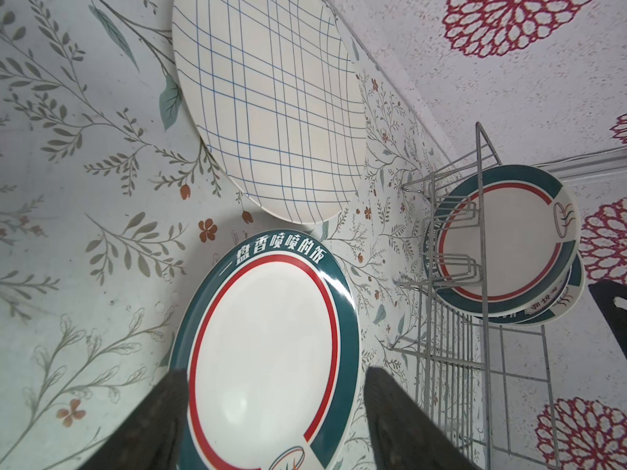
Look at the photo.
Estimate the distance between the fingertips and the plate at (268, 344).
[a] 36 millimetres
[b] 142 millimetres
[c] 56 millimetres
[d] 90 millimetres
[b] 142 millimetres
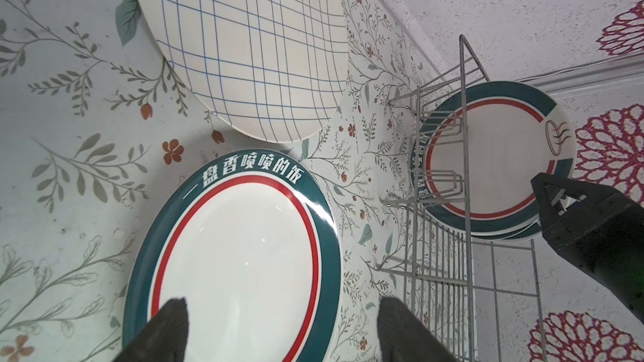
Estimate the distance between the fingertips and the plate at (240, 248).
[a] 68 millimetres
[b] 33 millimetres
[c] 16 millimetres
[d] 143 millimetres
[d] 143 millimetres
